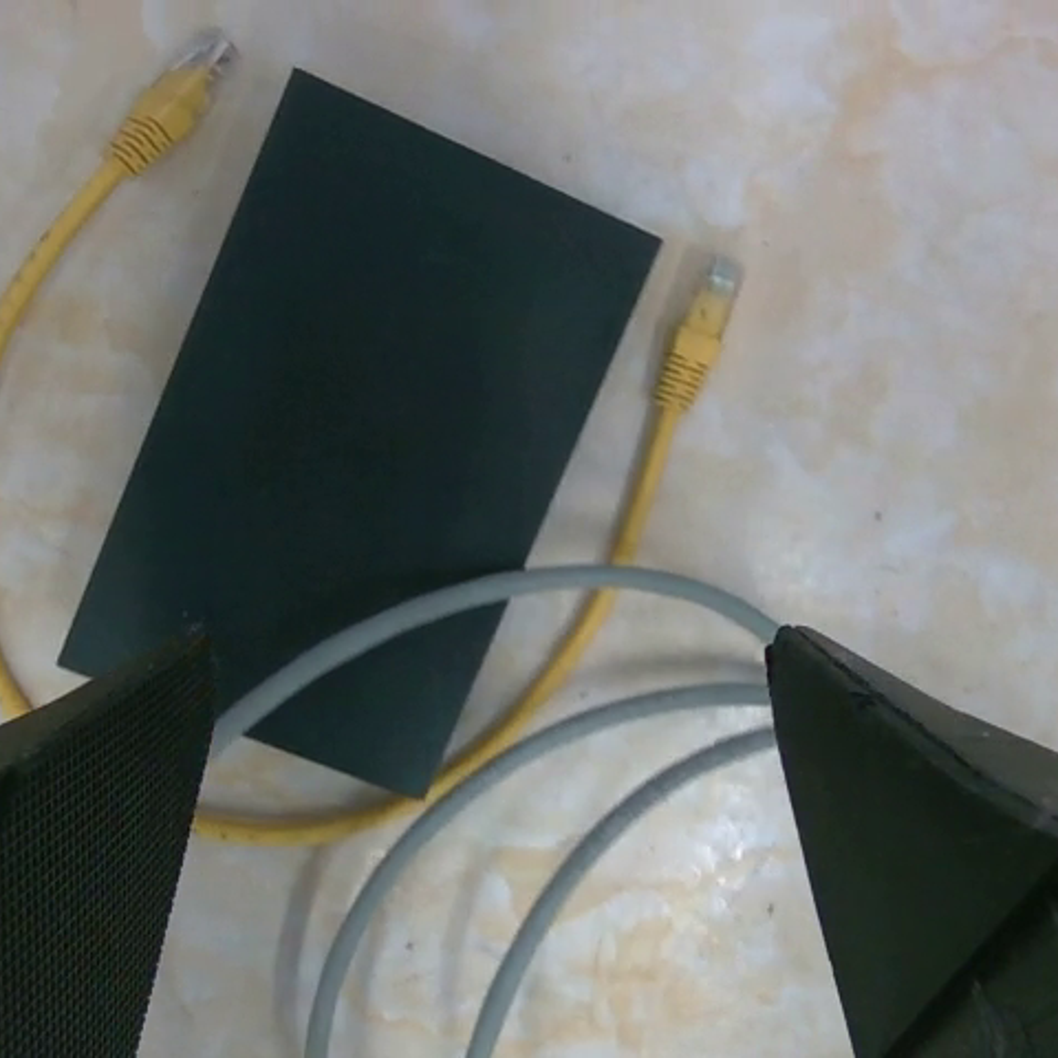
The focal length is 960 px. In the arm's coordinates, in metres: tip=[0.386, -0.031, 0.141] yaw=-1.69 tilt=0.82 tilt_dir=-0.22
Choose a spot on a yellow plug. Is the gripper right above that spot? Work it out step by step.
Yellow plug: pixel (695, 347)
Where the gripper would land: (456, 587)
Offset right in the picture: about 0.067 m
Offset up in the picture: about 0.063 m
Picture right, in the arm's axes = (cos(yaw), sin(yaw)) = (cos(-1.69), sin(-1.69)) = (-0.119, -0.993)
Picture up, in the arm's axes = (-sin(yaw), cos(yaw)) = (0.993, -0.119)
Move = offset right * picture right + offset up * picture up = 0.067 * (-0.119, -0.993) + 0.063 * (0.993, -0.119) = (0.055, -0.074) m
Goal = tip + move = (0.386, -0.031) + (0.055, -0.074) = (0.441, -0.105) m
Length of the move = sqrt(0.055^2 + (-0.074)^2) = 0.092 m
Lined up (within 0.02 m)? 0.092 >= 0.02, so no
